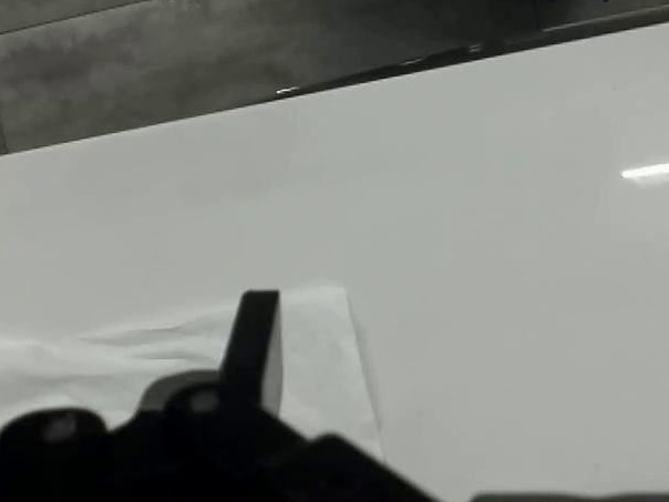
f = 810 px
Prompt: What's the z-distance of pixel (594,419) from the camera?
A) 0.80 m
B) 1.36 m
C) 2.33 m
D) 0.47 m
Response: D)

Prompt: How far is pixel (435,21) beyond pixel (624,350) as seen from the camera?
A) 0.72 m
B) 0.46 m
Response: A)

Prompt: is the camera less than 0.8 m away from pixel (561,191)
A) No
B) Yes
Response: B)

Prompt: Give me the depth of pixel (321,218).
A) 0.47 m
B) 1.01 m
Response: A)

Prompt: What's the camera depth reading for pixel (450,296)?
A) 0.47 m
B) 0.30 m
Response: A)

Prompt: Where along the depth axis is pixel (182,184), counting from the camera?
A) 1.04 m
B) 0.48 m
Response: B)

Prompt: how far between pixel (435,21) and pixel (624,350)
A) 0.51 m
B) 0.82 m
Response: B)

